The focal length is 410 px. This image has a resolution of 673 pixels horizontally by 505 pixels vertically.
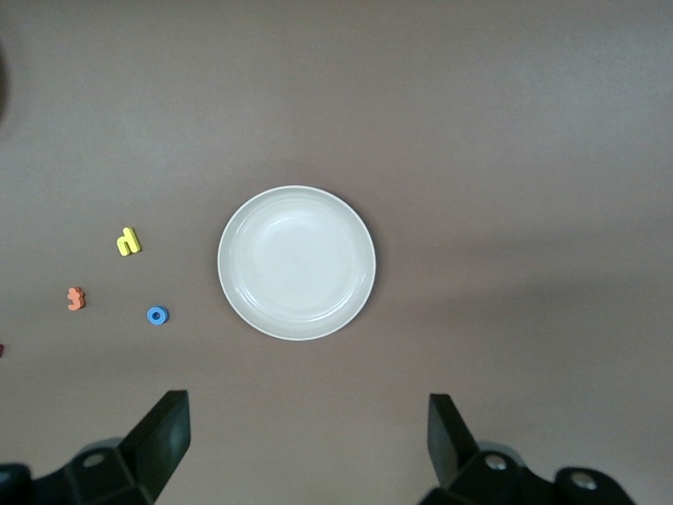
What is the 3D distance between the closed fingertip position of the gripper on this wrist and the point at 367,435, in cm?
46.7

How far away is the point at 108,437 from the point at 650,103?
85.5cm

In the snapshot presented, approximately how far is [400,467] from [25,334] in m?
0.564

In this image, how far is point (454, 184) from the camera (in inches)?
20.24

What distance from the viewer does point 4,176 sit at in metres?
0.520

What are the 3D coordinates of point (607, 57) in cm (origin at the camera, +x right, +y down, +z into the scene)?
(32.2, -23.6, 48.4)

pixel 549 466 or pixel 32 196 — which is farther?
pixel 549 466

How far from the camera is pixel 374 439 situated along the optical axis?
0.584m

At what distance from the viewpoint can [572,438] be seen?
1.895 ft

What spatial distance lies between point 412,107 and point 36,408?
67.1cm

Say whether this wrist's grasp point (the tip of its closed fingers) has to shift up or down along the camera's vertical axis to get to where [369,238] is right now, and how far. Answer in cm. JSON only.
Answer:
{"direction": "up", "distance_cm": 7.9}

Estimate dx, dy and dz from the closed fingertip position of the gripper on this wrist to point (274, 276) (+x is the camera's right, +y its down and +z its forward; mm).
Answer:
(-73, -31, 371)

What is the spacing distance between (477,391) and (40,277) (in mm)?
620

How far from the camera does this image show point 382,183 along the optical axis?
0.515 m

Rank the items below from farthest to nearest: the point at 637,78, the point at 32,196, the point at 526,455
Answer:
the point at 526,455, the point at 32,196, the point at 637,78

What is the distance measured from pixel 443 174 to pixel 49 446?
683 millimetres

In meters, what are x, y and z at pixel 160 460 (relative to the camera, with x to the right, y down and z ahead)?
(-0.055, 0.064, 0.125)

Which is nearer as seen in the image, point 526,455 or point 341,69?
point 341,69

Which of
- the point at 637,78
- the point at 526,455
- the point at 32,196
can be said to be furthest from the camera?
the point at 526,455

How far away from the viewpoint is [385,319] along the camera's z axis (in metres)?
0.549

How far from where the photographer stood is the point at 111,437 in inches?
23.28

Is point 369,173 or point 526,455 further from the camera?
point 526,455

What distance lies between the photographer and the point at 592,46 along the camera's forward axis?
1.581 ft

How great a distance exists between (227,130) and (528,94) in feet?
1.221

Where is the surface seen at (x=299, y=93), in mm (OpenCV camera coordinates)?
(-49, -197, 496)

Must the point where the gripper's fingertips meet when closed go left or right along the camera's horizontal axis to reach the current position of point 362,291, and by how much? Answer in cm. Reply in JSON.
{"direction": "right", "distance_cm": 4.0}

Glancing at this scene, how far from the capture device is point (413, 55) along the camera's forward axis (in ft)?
1.595
